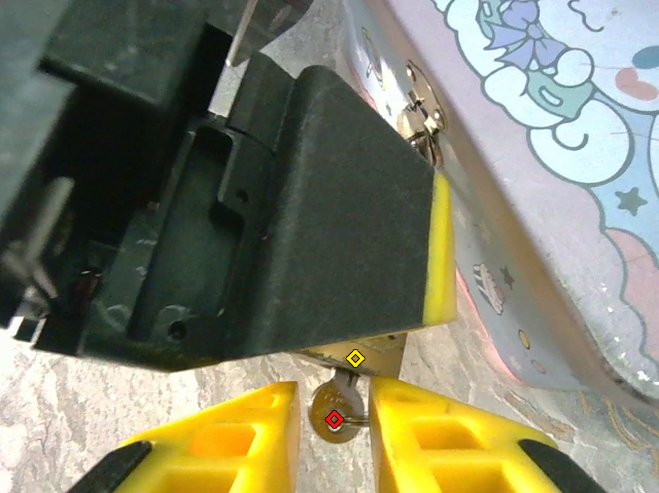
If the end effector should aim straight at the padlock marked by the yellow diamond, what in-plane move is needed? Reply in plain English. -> 0 centimetres to the right and 1 centimetre up in the gripper's frame.
